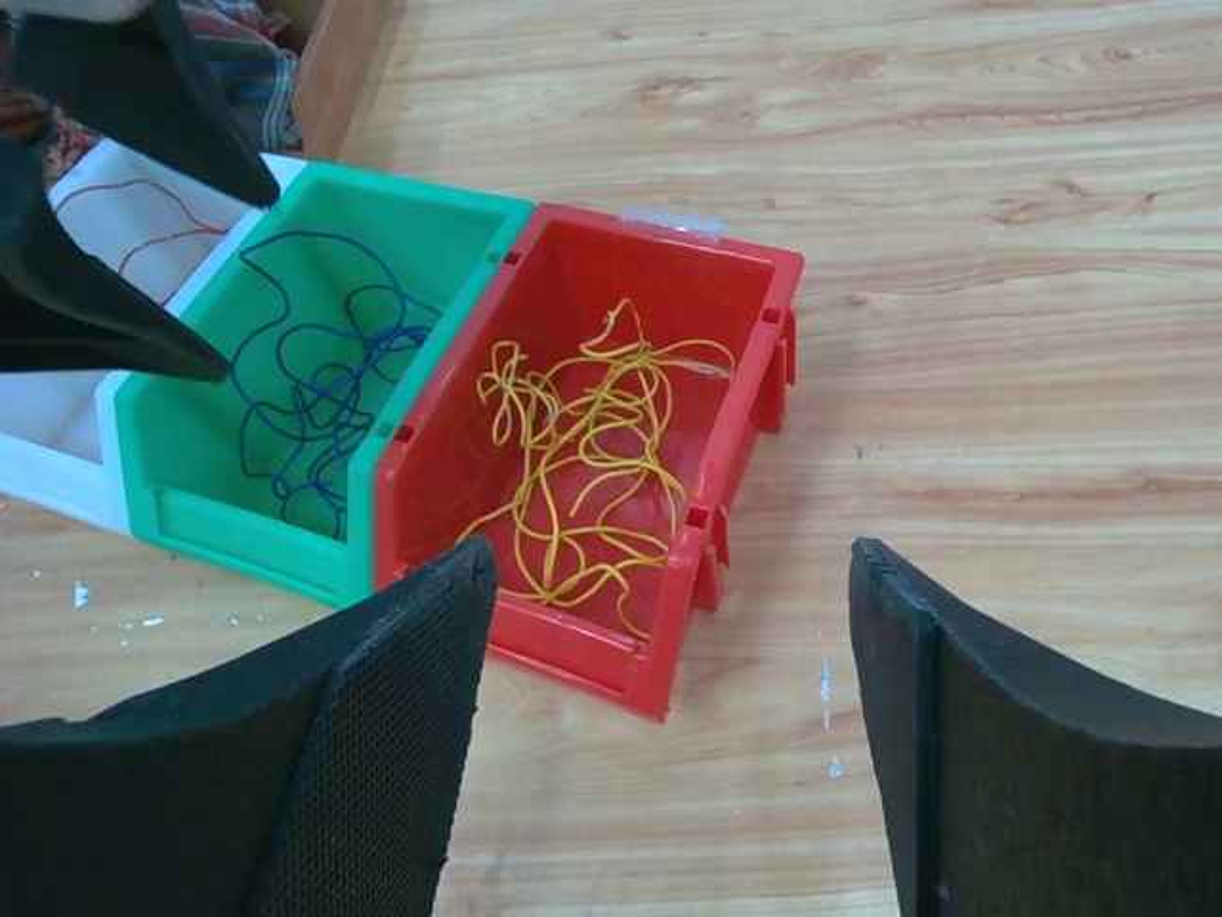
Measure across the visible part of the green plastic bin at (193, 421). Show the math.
Real span ≈ 18.2 cm
Edge pixels: (215, 562), (378, 174)
Apparent span = √((378 − 215)² + (562 − 174)²) = 421 px
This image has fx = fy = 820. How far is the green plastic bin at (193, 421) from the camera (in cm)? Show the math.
Depth = focal length × real span ÷ apparent span = 820 × 18.2 ÷ 421 = 35.4 cm
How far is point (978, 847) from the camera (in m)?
0.079
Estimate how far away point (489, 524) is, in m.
0.354
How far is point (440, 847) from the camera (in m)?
0.117
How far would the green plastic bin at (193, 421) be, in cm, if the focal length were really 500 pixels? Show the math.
Depth = focal length × real span ÷ apparent span = 500 × 18.2 ÷ 421 = 21.6 cm
